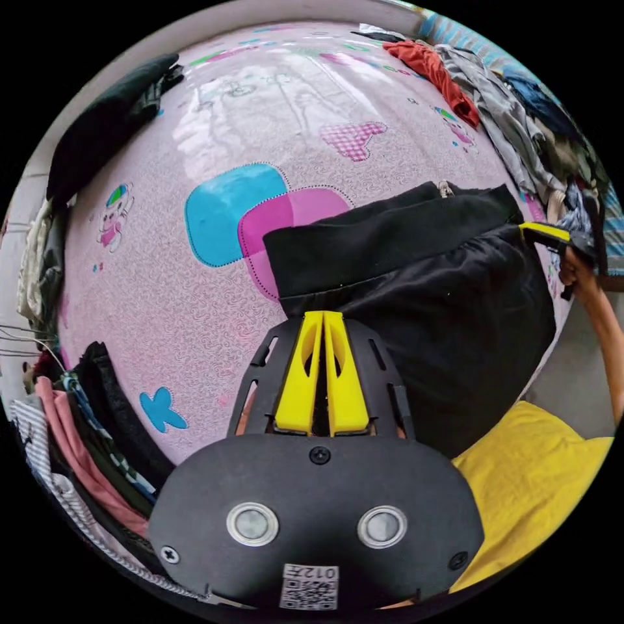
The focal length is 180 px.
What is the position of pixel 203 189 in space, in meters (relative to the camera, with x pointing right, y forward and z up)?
(-0.171, 0.209, 0.199)

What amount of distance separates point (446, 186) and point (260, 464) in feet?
1.316

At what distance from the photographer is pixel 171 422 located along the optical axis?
0.241 meters

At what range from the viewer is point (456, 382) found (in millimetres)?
184

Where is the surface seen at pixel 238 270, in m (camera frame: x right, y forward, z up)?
(-0.101, 0.226, 0.064)

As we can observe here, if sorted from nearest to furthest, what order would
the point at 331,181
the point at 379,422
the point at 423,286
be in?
the point at 379,422 → the point at 423,286 → the point at 331,181

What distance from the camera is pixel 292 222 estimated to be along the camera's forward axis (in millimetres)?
223

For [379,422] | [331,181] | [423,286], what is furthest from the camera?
[331,181]

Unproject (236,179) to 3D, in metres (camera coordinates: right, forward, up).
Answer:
(-0.115, 0.212, 0.208)

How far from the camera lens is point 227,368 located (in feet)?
0.783

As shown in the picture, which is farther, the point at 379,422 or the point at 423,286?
the point at 423,286

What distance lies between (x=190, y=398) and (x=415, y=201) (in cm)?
45.3

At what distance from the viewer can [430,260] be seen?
19.8 cm

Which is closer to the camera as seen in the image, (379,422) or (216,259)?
(379,422)

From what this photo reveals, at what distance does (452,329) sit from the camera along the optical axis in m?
0.181

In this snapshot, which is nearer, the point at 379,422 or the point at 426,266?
the point at 379,422

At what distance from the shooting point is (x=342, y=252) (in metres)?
0.203

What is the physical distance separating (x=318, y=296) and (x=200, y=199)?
0.776 ft

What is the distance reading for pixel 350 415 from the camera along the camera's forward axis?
0.066 m

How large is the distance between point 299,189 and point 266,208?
0.179 feet

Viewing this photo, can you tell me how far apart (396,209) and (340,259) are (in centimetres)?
11.2

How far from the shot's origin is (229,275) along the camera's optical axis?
22.6 centimetres

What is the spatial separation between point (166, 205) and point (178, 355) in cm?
24.6
